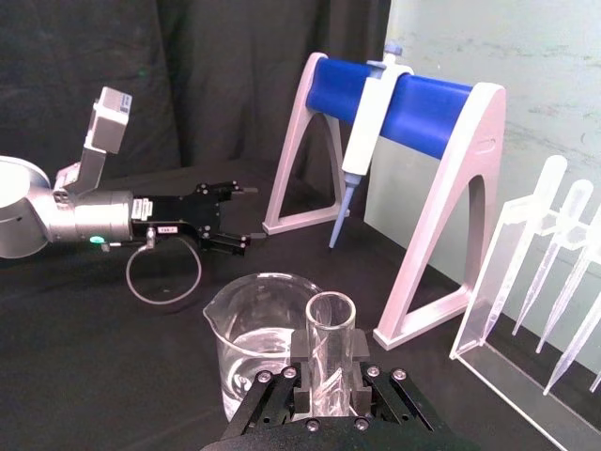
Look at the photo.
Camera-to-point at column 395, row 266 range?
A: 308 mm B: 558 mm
B: 558 mm
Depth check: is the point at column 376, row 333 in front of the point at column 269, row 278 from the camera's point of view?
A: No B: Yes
A: No
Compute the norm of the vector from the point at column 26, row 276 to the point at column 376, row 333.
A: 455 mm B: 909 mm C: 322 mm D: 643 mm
A: 455 mm
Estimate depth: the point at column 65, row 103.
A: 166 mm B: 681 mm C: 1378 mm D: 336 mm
B: 681 mm
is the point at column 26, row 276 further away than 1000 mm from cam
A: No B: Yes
A: No
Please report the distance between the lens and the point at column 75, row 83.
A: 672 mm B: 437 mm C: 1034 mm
A: 672 mm
